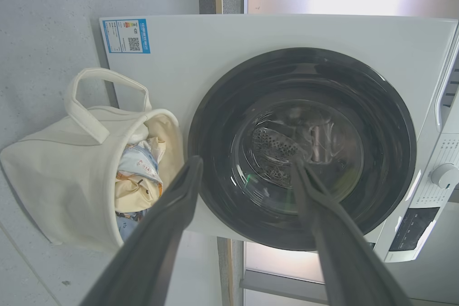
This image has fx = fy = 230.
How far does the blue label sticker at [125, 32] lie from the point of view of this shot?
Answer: Approx. 47.1 cm
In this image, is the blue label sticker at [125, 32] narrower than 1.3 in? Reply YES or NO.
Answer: NO
